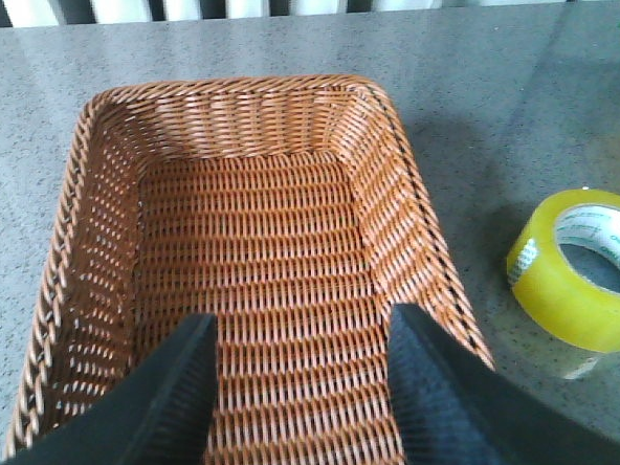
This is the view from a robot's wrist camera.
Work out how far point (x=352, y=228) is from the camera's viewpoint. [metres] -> 0.405 m
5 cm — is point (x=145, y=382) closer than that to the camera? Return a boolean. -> false
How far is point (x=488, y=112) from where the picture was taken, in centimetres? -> 51.7 cm
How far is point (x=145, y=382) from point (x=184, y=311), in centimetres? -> 28.0 cm
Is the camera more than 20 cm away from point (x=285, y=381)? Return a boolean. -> true
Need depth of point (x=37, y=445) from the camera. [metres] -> 0.069 m
